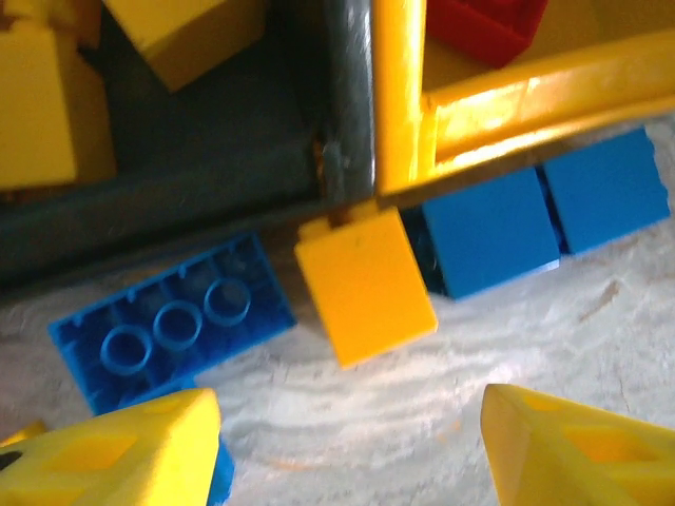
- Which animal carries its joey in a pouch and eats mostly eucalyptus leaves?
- The koala
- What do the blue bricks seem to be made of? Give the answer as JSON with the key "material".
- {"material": "plastic"}
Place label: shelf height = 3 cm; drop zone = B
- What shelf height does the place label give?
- The place label gives a shelf height of 3 cm.
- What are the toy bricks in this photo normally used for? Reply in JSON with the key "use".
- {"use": "building things by snapping them together"}
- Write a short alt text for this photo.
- Colourful toy bricks lie on a pale streaked surface and in bins, with yellow gripper fingers in view.
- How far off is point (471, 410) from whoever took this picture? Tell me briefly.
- Around 159 millimeters.
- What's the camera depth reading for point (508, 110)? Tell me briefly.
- Estimated at 116 millimeters.
